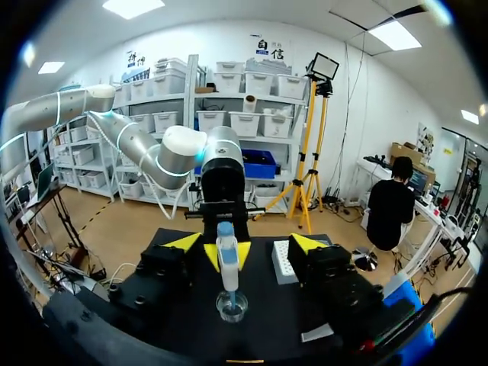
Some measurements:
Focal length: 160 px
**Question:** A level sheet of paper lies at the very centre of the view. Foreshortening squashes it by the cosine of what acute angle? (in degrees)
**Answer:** 65

